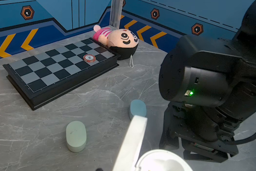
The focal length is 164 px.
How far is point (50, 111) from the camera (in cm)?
39.9
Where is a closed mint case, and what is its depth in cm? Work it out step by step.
Location: (76, 136)
Edges: (65, 137), (86, 136)
Size in the image = sqrt((86 - 65)^2 + (137 - 136)^2) = 21 px
Actual size: about 4.1 cm
Depth = focal length * actual size / size in the image = 164 * 4.1 / 21 = 32.0 cm
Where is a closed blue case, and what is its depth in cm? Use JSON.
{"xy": [137, 108], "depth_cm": 40.5}
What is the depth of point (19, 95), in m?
0.425
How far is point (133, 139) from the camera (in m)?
0.089
